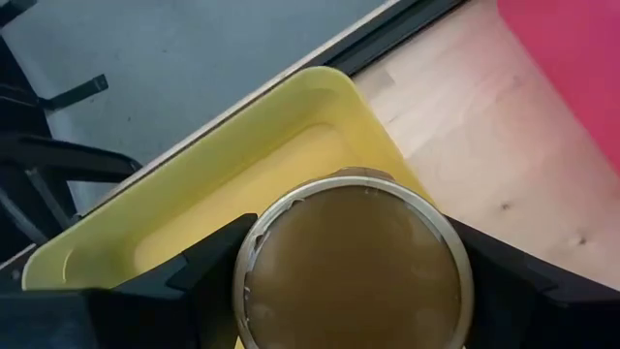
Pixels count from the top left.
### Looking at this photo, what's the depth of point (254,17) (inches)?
Roughly 42.6in

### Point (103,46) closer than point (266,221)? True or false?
False

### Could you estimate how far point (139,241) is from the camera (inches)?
Roughly 8.2in

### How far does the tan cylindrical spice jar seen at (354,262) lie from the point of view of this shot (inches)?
Roughly 3.0in

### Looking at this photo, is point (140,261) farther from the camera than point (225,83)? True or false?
False

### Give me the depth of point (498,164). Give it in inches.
Roughly 7.7in

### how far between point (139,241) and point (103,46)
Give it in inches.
Roughly 48.1in

